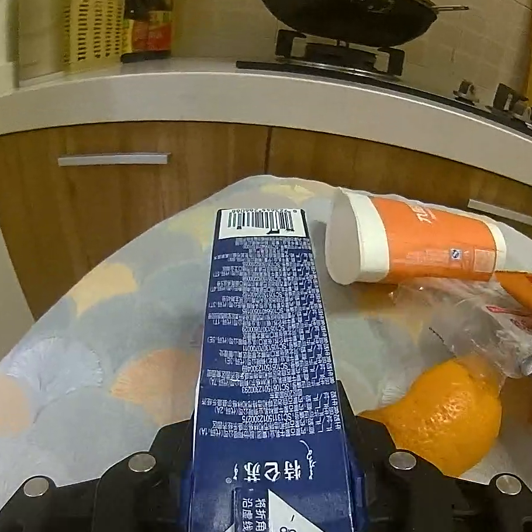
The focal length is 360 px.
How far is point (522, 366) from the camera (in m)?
0.129
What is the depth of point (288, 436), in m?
0.082
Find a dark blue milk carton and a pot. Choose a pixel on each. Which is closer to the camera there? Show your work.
Dark blue milk carton: pixel (272, 486), depth ≈ 7.3 cm
Pot: pixel (344, 9), depth ≈ 37.0 cm
Comparison: 7.3 < 37.0
Closer to the camera: dark blue milk carton
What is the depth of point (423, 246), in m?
0.191
